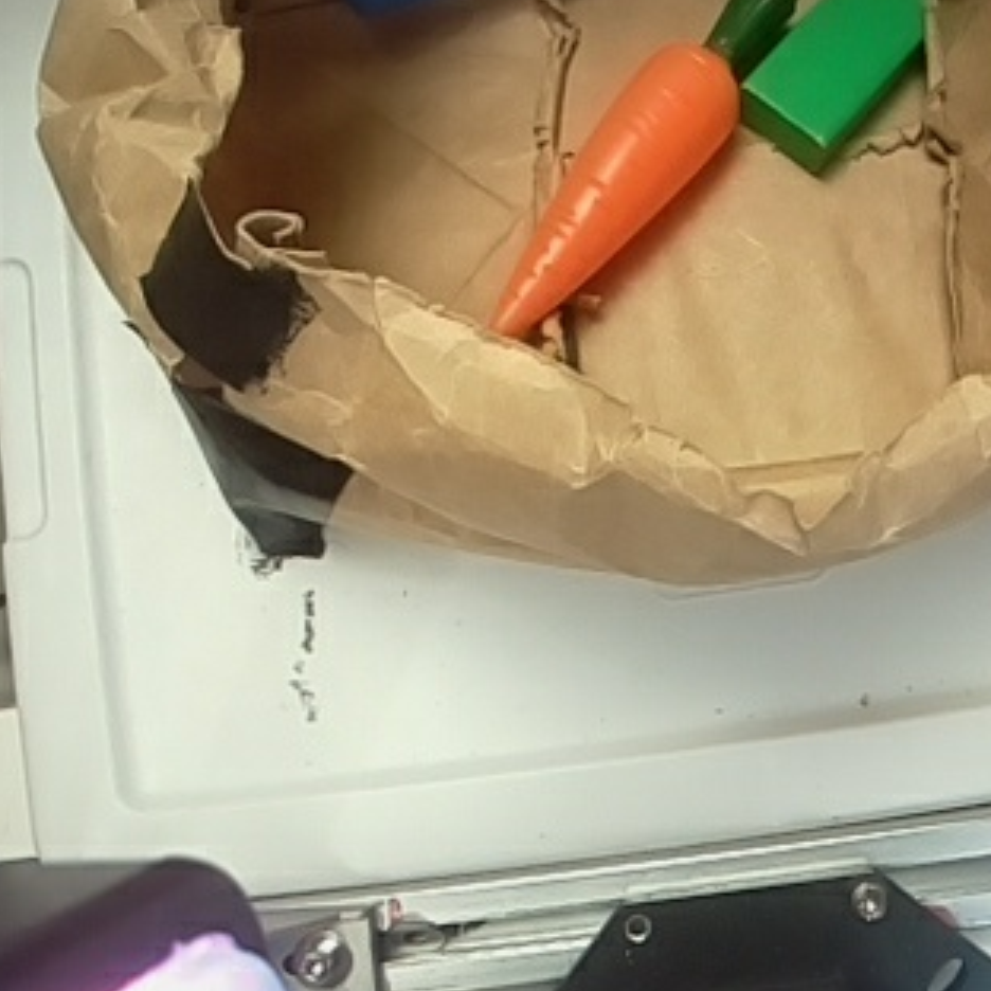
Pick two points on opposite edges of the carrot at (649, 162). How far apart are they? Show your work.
Actual size ~ 2.7 cm
Opposite edges: (604, 117), (678, 191)
Apparent size = sqrt((678 - 604)**2 + (191 - 117)**2) = 105 px
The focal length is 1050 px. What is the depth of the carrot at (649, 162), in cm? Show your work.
Distance from the camera = focal length * actual size / apparent size = 1050 * 2.7 / 105 = 27.0 cm
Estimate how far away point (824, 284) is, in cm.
28.7
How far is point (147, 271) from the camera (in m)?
0.183
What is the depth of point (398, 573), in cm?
28.8
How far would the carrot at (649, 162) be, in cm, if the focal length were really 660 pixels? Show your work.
Distance from the camera = focal length * actual size / apparent size = 660 * 2.7 / 105 = 17.0 cm
